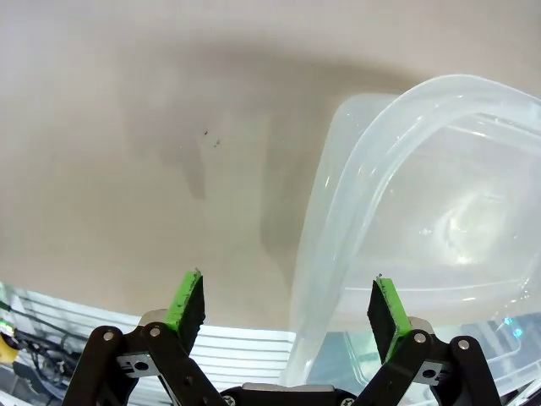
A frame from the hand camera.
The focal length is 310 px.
Q: From where the camera stands, is point (x=348, y=303) or point (x=235, y=152) closer?
A. point (x=235, y=152) B. point (x=348, y=303)
A: A
Q: How far does the camera sit from point (x=149, y=189)?
A. 11.0 inches B. 4.2 inches C. 6.8 inches
A: C
Q: Point (x=76, y=172) is how far from the camera?
A. 16.9 inches B. 6.5 inches C. 4.0 inches D. 10.4 inches
A: B
Q: Point (x=206, y=139) and point (x=238, y=225): which one is nearer to the camera?
A. point (x=238, y=225) B. point (x=206, y=139)
A: B
Q: Work out how far point (x=207, y=217) is from the camera's viewpoint.
A. 7.3 inches B. 4.2 inches
A: A
Q: Find the distance between point (x=149, y=189) and point (x=206, y=139).
A. 0.5 inches B. 1.0 inches C. 0.3 inches D. 1.9 inches
A: D
Q: Straight-line distance, point (x=348, y=303) to point (x=76, y=172)?
A. 8.6 inches B. 3.9 inches
A: A
